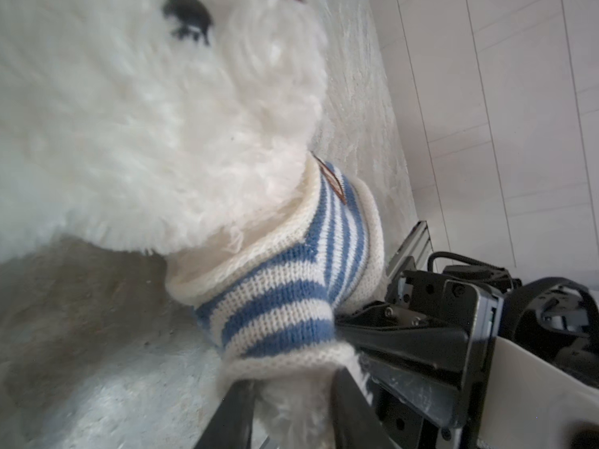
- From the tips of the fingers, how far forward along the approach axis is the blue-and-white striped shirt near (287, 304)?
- 1.0 cm.
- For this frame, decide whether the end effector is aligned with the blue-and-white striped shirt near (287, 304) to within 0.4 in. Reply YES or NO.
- NO.
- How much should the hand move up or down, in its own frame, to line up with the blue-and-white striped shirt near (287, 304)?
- 2.4 cm up.
